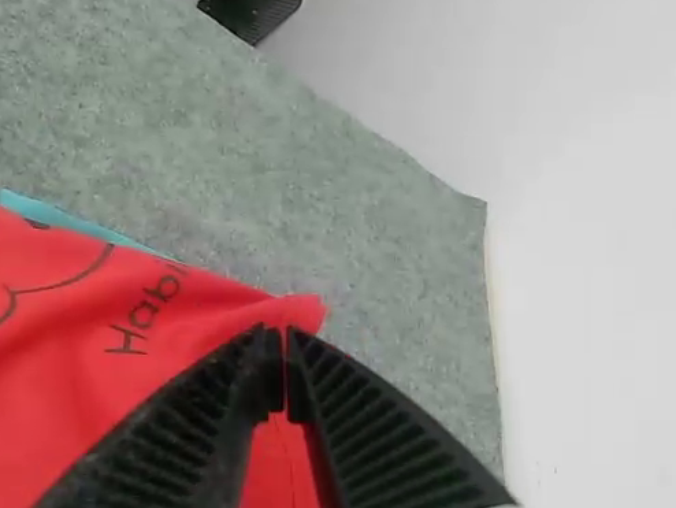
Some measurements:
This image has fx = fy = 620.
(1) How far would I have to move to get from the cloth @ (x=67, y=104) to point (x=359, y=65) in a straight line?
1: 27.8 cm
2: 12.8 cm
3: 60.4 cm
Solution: 3
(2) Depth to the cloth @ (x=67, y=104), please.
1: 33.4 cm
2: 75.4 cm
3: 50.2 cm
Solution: 1
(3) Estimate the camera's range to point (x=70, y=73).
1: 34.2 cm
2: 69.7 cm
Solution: 1
